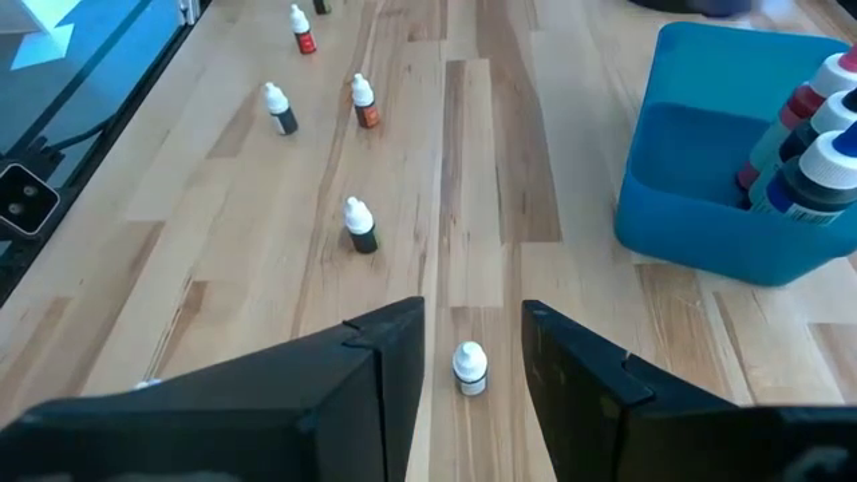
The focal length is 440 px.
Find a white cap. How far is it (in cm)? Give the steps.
Position in the image: (358, 216)
Endpoints: (358, 201), (358, 234)
Span in the image = 234 - 201 = 33 px
True span ≈ 2.3 cm
Distance from the camera = focal length · true span / span in the image = 440 · 2.3 / 33 = 30.7 cm
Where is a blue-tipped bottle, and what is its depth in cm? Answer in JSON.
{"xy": [810, 192], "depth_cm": 21.3}
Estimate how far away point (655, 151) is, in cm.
34.3
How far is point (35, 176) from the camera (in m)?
0.358
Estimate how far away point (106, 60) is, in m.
0.499
